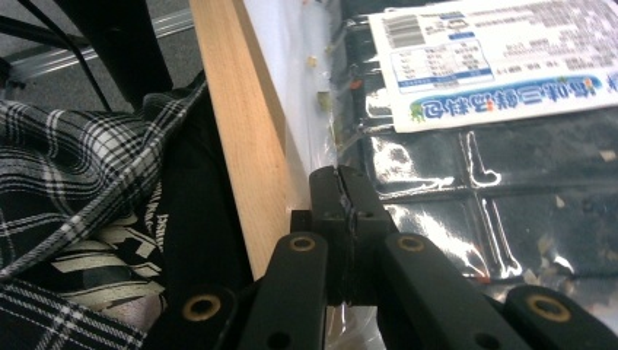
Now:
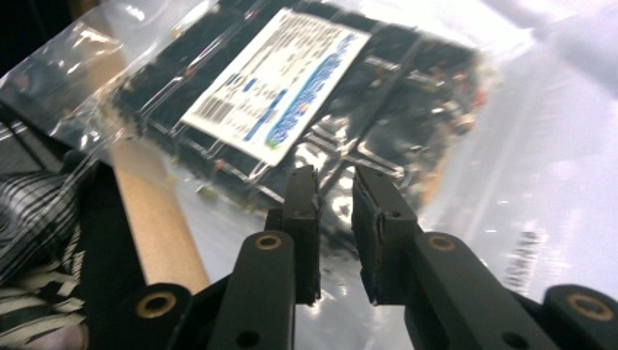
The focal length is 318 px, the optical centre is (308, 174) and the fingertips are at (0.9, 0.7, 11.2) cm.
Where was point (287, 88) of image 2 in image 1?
[495, 71]
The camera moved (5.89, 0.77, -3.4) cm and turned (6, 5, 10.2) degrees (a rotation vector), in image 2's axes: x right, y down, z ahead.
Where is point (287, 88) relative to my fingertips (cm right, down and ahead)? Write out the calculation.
Same point in image 1: (495, 71)
Lens distortion: small
With the camera's turn undone = (495, 71) rotated by (-6, -5, -10.2) degrees = (438, 84)
Shift in x = 438 - 287 = 151 px
Pixels from centre = 438 - 308 = 130 px
Depth = (focal length * move right - pixels from centre * move ahead) / shift = (318 * 5.89 - 130 * (-3.4)) / 151 = (1873.02 - (-442)) / 151 = 2315.02 / 151 = 15.3 cm
Right of the camera = (x - centre x) * depth / focal length = (287 - 308) * 15.3 / 318 = -1.0 cm
Down from the camera = (y - centre y) * depth / focal length = (88 - 174) * 15.3 / 318 = -4.1 cm
Offset = (right, down, depth) - fingertips = (-1.0, -4.1, 15.3) - (0.9, 0.7, 11.2) = (-1.9, -4.8, 4.1) cm
Between the fingers? no
